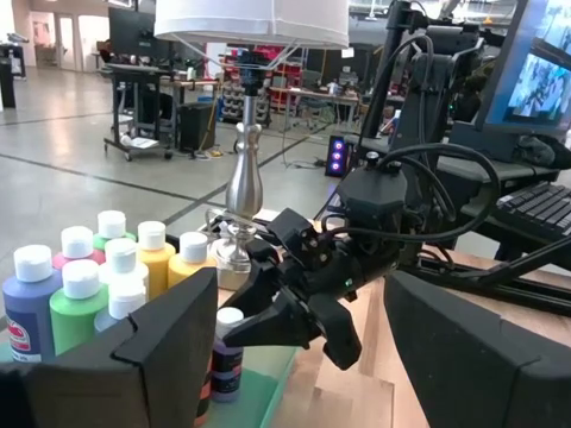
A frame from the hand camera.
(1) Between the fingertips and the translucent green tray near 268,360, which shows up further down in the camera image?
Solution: the translucent green tray near 268,360
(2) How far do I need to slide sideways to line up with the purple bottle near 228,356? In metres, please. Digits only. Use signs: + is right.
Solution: -0.049
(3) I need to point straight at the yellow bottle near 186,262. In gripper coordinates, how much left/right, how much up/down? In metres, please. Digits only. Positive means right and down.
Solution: -0.092, +0.116
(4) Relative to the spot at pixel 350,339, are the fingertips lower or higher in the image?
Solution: higher
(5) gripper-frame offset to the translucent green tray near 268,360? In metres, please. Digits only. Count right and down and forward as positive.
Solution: -0.010, +0.268, +0.284
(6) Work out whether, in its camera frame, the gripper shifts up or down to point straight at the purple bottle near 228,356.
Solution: down
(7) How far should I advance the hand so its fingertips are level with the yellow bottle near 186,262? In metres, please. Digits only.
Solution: 0.248
